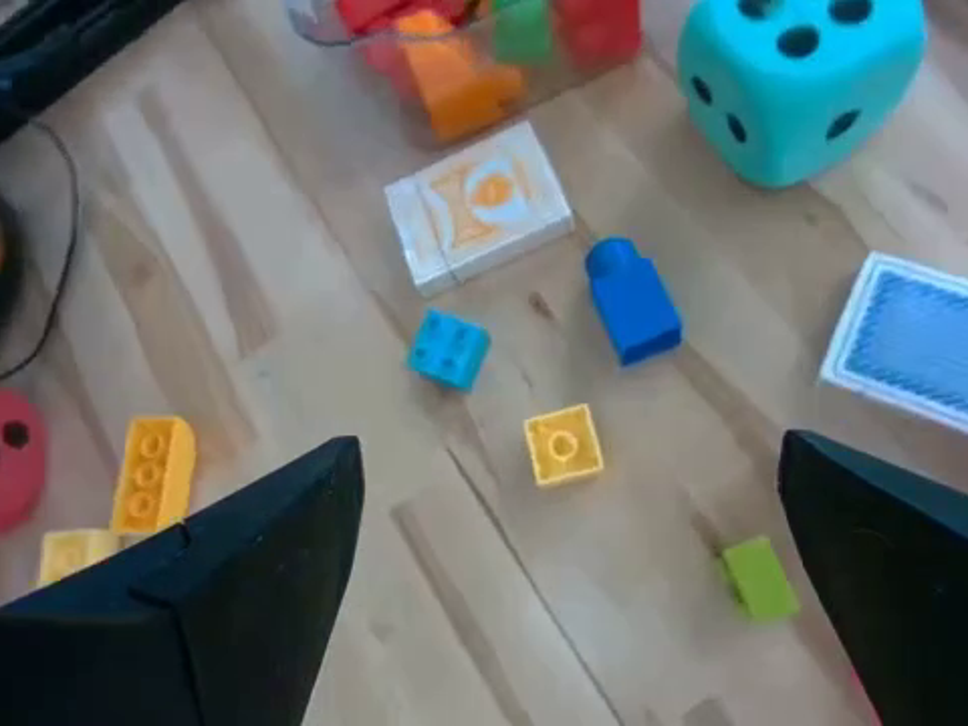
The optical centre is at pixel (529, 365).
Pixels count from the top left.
Prompt: With x right, y down, z forward as the camera axes, give the position of the teal die relative to the gripper's fingertips in m.
Response: 0.102, -0.131, 0.157

Prompt: Using the camera's axis convention (x right, y down, z forward), give the vector in m that goes from the gripper's fingertips to the blue card.
Response: 0.177, -0.023, 0.173

